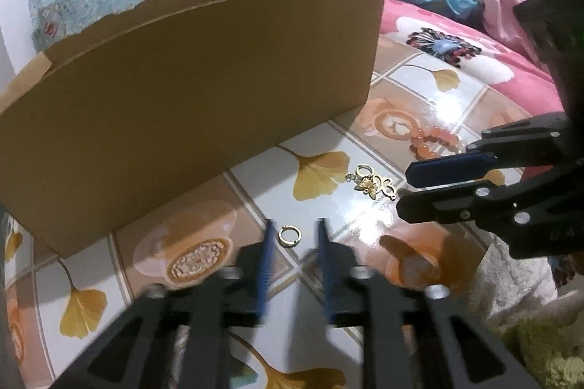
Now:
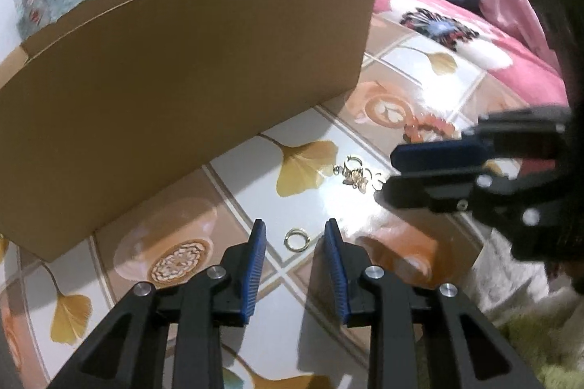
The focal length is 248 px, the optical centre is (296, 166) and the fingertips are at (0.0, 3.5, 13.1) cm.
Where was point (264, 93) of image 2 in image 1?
[282, 107]
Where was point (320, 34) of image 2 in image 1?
[332, 54]
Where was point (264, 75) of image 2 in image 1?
[282, 91]
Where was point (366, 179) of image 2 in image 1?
[376, 185]
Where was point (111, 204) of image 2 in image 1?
[133, 204]
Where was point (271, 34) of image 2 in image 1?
[288, 54]
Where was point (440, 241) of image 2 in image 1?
[448, 243]
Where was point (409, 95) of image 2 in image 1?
[415, 110]
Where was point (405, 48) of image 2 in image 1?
[411, 66]
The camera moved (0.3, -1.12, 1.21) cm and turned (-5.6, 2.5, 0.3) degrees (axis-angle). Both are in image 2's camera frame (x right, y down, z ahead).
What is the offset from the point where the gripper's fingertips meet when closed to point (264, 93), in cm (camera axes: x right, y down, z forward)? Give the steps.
Match in image 1: (282, 107)
Lens distortion: too large to triangulate
Depth by eye ≈ 14.6 cm
Right of the camera = (x − centre x) × depth / focal length = (264 − 296) × 14.6 / 248 = -1.9 cm
Down from the camera = (y − centre y) × depth / focal length = (93 − 166) × 14.6 / 248 = -4.3 cm
Offset = (right, down, depth) − fingertips = (-1.9, -4.3, 14.6) − (0.0, 3.5, 13.1) = (-1.9, -7.8, 1.5) cm
Between the fingers? no
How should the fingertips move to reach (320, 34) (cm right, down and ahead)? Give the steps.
Match in image 1: (332, 54)
Lens distortion: too large to triangulate
Depth by eye ≈ 13.7 cm
Right of the camera ≈ 1.5 cm
Down from the camera ≈ -8.1 cm
Offset = (right, down, depth) − fingertips = (1.5, -8.1, 13.7) − (0.0, 3.5, 13.1) = (1.5, -11.6, 0.6) cm
Between the fingers? no
